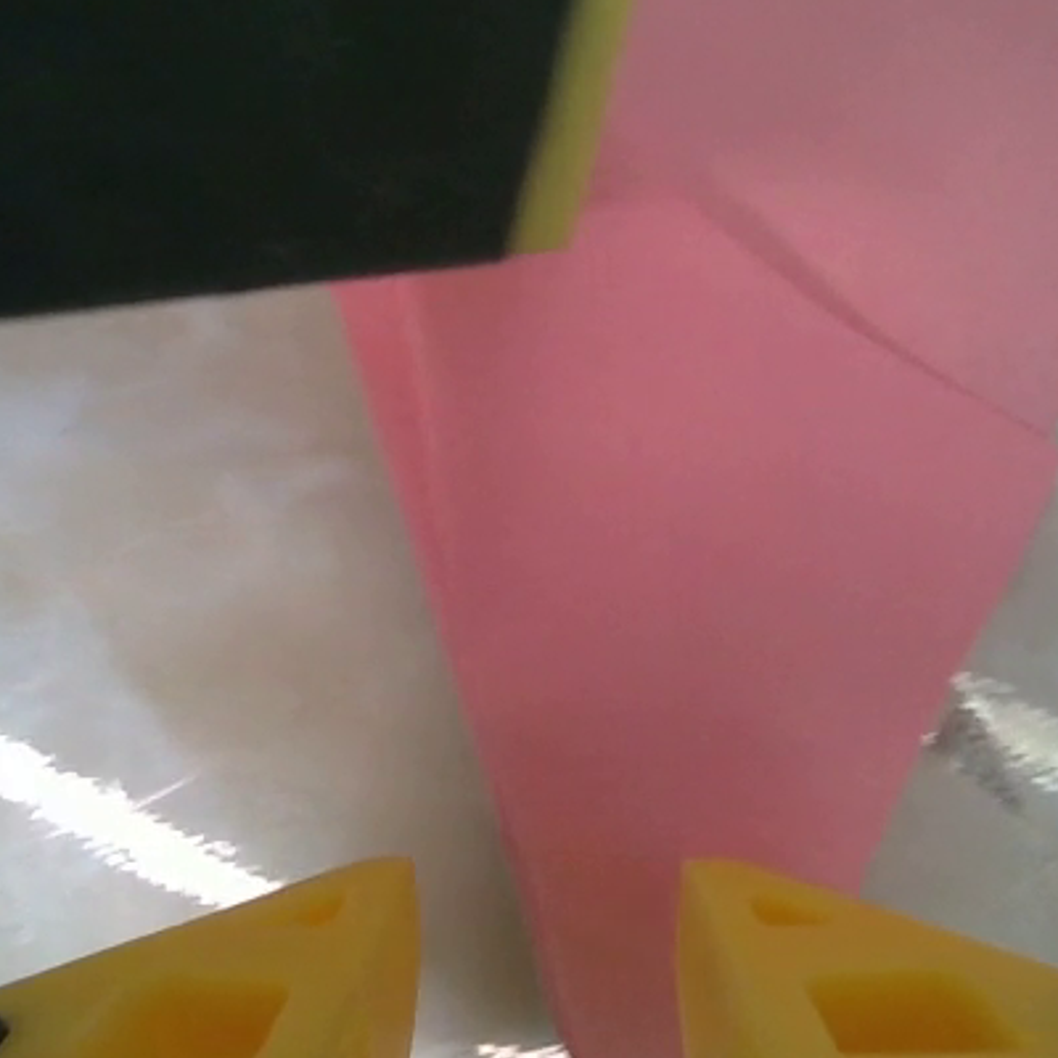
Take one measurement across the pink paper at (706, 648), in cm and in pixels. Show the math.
Physical size ≈ 6.0 cm
Opposite edges: (472, 718), (1017, 557)
Size in pixels = √((1017 - 472)² + (718 - 557)²) = 568 px
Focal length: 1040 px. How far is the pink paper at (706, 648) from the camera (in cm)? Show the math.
Distance = focal length × physical size / size in pixels = 1040 × 6.0 / 568 = 11.0 cm
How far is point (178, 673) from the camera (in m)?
0.12
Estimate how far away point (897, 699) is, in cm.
10.8
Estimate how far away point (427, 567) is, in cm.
11.3
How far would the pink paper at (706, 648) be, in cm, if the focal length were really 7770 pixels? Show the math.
Distance = focal length × physical size / size in pixels = 7770 × 6.0 / 568 = 82.1 cm
